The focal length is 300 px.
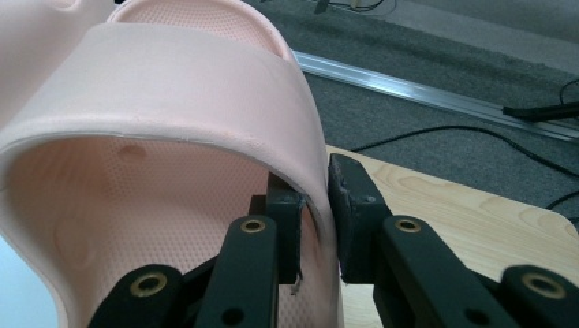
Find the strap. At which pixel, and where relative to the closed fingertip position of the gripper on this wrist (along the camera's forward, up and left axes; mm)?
[170, 103], offset (-40, 21, 38)

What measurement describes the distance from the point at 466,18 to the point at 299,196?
1640mm

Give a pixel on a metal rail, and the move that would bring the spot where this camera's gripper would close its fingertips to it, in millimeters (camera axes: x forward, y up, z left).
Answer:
(422, 88), offset (1083, 312, -532)

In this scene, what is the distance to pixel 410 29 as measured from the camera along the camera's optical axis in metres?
1.33

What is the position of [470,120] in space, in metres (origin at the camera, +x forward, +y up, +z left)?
(1.141, 0.165, -0.702)

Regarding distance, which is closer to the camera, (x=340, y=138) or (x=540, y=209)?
(x=540, y=209)

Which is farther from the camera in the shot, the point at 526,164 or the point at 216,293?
the point at 526,164

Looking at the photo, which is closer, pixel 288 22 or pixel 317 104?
pixel 317 104

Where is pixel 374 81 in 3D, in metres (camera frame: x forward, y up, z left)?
(1.206, 0.335, -0.350)

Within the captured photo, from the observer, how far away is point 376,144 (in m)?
1.09

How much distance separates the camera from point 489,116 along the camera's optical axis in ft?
3.77

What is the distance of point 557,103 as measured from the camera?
1.18 m

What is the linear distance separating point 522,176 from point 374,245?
1.27m

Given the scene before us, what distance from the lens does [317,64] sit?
4.064 ft

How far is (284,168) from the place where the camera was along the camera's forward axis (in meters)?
0.08

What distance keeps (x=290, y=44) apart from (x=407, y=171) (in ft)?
3.55

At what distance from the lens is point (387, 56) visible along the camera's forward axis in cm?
126.2

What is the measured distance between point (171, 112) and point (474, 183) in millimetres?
1186

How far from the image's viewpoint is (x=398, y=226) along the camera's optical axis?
7.0 cm
